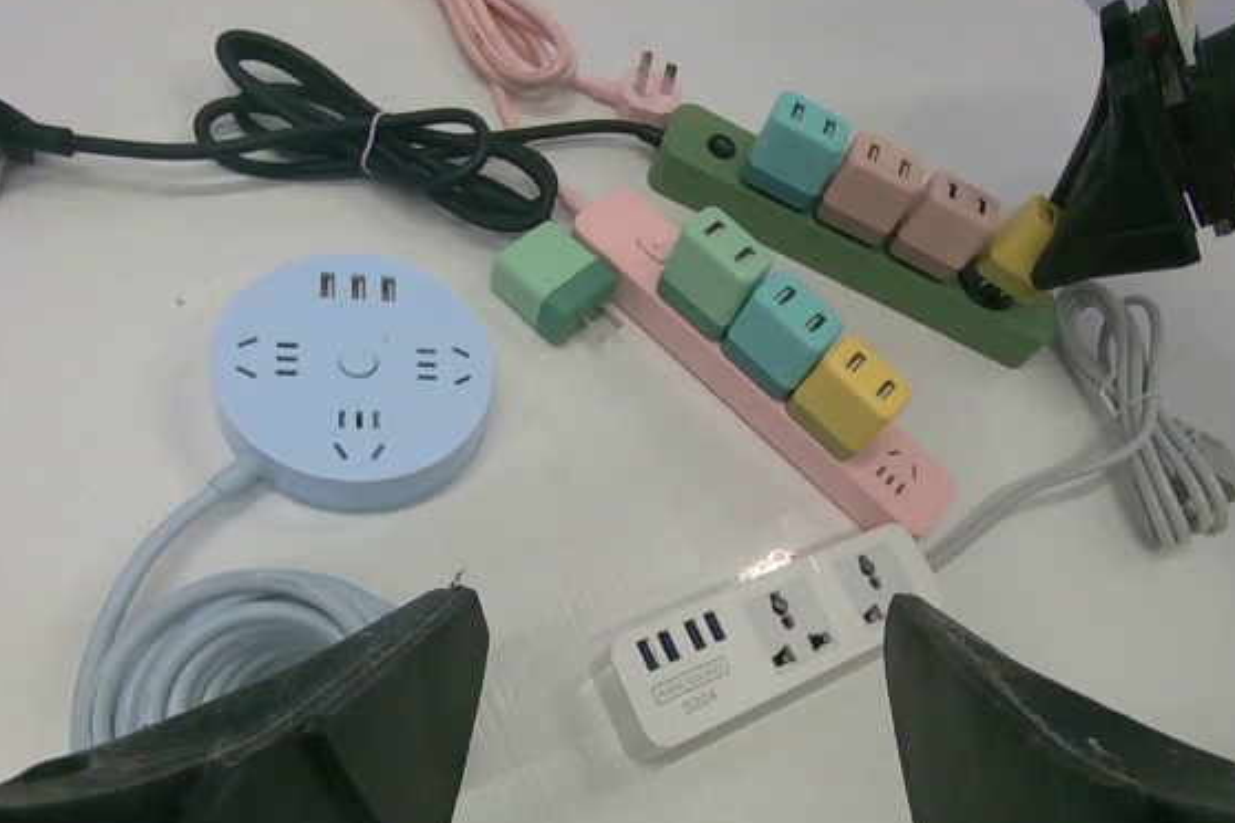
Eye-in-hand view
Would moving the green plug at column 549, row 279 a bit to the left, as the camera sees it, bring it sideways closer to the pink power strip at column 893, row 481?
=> no
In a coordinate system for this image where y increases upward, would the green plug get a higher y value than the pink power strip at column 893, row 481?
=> yes
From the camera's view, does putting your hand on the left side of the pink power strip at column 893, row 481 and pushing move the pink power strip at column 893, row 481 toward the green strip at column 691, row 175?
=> no
